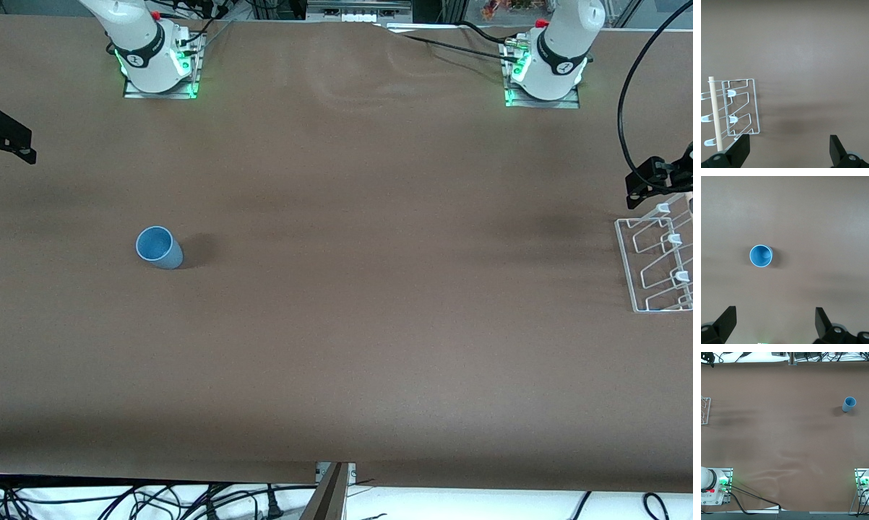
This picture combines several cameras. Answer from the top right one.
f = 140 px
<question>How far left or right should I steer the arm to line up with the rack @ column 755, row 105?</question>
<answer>17.0 cm to the left</answer>
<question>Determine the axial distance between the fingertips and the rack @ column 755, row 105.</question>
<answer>39.1 cm</answer>
